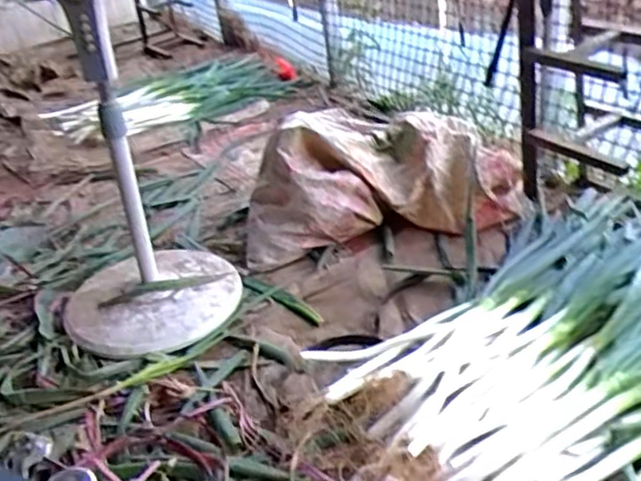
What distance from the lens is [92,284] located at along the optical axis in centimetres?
114.4

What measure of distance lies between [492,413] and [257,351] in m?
0.412

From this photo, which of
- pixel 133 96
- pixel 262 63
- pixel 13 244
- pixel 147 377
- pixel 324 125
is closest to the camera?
pixel 147 377

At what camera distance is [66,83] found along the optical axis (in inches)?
54.64

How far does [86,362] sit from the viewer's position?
40.67 inches

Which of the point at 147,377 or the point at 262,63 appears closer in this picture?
the point at 147,377

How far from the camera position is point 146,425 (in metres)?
0.970

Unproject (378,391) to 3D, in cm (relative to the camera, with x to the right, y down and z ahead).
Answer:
(9.4, 24.5, 102.7)

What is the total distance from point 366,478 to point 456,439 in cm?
14.8

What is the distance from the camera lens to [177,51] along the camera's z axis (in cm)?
160.7

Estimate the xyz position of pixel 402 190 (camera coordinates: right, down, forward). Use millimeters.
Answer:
(174, -106, 1351)

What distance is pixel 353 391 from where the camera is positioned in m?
1.026

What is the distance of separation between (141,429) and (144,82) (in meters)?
0.841

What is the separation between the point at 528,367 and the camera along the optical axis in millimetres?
1054

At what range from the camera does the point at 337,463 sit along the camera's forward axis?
974 mm

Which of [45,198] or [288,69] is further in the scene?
[288,69]

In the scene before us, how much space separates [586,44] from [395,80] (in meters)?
0.569

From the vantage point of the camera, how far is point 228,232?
4.503 feet

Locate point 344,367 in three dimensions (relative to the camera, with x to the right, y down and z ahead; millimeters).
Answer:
(43, 225, 1128)

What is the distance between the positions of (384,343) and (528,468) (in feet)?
1.030

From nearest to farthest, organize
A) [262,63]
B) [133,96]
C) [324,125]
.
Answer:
[324,125] < [133,96] < [262,63]

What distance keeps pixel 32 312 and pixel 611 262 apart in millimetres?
1049

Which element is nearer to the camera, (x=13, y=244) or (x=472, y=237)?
(x=13, y=244)
